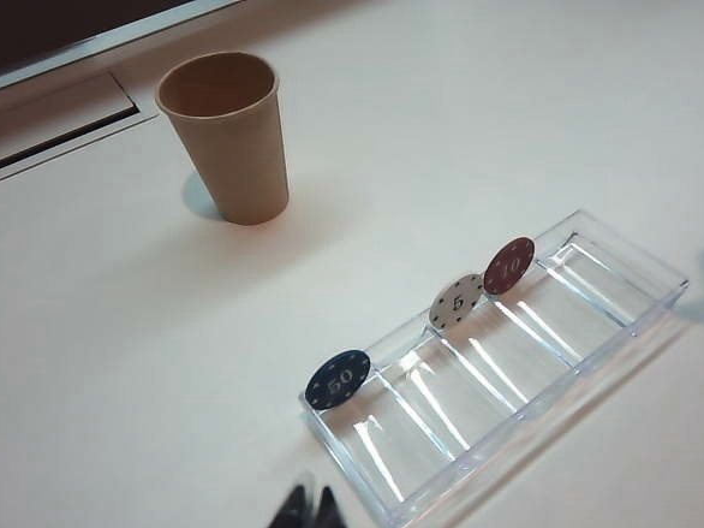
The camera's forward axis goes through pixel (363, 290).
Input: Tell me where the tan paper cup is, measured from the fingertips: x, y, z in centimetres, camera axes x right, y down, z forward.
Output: -8.7, -16.5, 26.8
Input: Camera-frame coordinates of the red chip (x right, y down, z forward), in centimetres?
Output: 8.4, -1.4, 31.3
